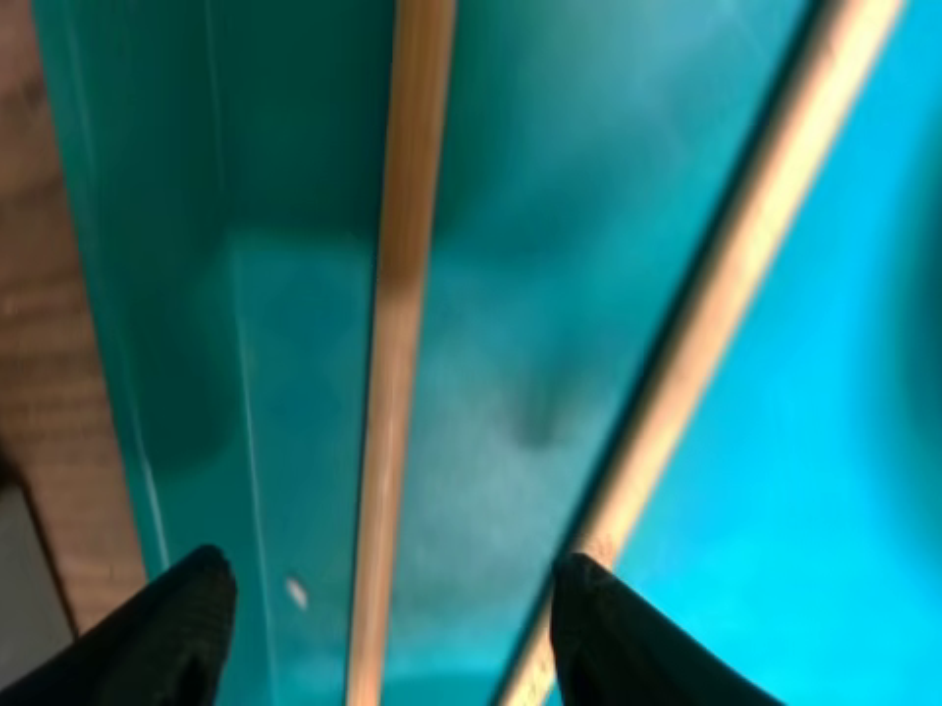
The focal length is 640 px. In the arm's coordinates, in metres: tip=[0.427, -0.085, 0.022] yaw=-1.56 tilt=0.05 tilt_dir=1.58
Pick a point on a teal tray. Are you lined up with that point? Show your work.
Teal tray: pixel (809, 552)
Going straight down, the gripper lands at: (395, 492)
Offset right in the picture ~ 0.077 m
Offset up in the picture ~ -0.010 m
Picture right, in the arm's axes = (cos(yaw), sin(yaw)) = (cos(-1.56), sin(-1.56)) = (0.011, -1.000)
Picture up, in the arm's axes = (-sin(yaw), cos(yaw)) = (1.000, 0.011)
Move = offset right * picture right + offset up * picture up = 0.077 * (0.011, -1.000) + (-0.010) * (1.000, 0.011) = (-0.009, -0.077) m
Goal = tip + move = (0.427, -0.085) + (-0.009, -0.077) = (0.418, -0.162) m
Distance to move = sqrt((-0.009)**2 + (-0.077)**2) = 0.078 m
Lined up (within 0.02 m)? 0.078 >= 0.02, so no
